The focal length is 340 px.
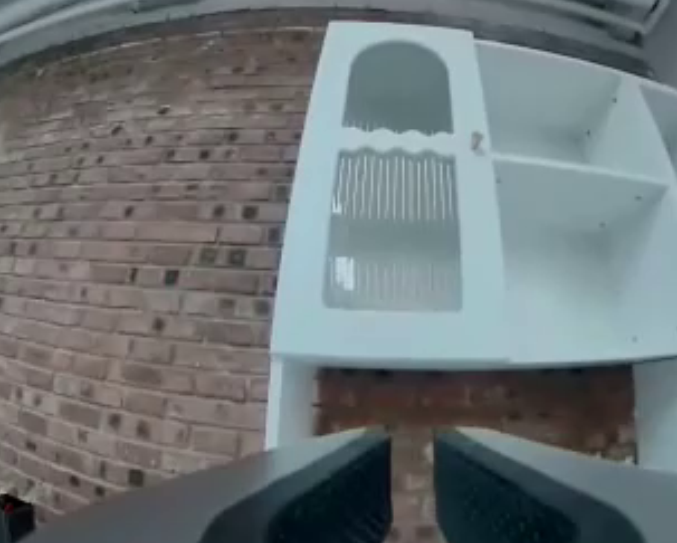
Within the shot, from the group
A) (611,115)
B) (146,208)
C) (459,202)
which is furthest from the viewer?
(146,208)

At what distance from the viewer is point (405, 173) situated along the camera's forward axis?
0.492 metres

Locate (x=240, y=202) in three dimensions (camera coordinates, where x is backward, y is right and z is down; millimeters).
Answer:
(-895, -264, -181)

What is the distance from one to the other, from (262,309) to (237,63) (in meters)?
0.888

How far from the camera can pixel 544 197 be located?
22.69 inches

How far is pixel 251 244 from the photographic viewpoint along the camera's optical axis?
85.2 cm

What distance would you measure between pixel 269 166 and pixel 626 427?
116.3 centimetres

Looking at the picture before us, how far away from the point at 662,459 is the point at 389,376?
61.3 centimetres

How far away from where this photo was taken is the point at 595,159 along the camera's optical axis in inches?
27.62

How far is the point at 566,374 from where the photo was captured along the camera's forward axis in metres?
0.663

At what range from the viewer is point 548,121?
2.469 feet

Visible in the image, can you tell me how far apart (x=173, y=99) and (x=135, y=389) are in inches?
35.77

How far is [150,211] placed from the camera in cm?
91.5

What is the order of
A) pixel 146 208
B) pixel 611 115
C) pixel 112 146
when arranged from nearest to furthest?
pixel 611 115 < pixel 146 208 < pixel 112 146

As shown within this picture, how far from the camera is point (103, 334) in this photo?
2.674ft

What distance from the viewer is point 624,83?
0.558 metres

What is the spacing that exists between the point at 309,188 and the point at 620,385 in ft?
2.775

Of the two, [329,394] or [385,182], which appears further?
[329,394]

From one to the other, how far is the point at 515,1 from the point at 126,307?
1745 mm

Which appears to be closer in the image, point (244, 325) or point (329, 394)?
point (329, 394)

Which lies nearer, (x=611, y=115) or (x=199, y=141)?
(x=611, y=115)

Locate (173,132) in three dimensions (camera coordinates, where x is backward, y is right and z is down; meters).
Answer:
(-1.003, -0.534, -0.426)

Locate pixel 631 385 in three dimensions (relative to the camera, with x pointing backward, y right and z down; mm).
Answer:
(-625, 713, 301)
